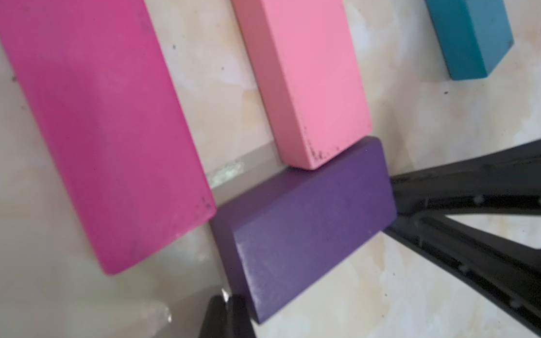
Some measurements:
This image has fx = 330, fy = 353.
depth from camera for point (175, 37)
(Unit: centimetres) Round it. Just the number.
8
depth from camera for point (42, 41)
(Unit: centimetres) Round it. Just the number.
5
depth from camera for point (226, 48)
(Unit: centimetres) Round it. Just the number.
9
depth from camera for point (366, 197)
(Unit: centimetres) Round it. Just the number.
11
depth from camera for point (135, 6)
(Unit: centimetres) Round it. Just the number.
6
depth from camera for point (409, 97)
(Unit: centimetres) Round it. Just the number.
14
